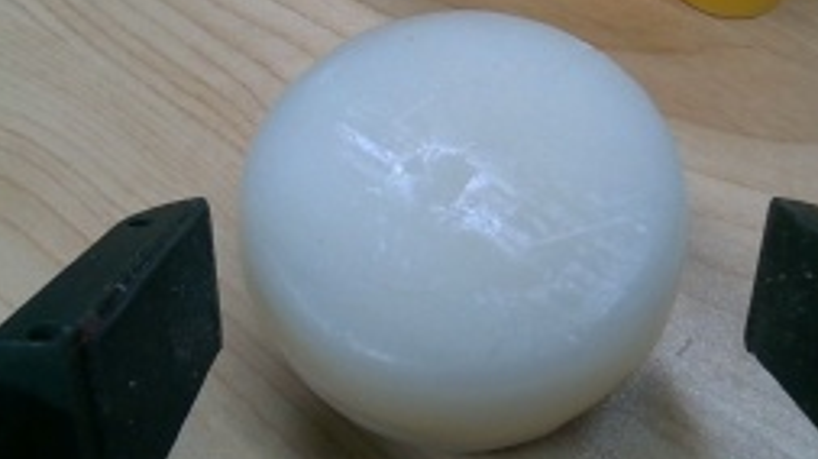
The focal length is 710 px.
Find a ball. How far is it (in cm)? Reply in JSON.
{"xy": [463, 221], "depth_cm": 9.1}
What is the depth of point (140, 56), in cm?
15.8
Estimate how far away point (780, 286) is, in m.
0.089
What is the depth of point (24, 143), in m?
0.148
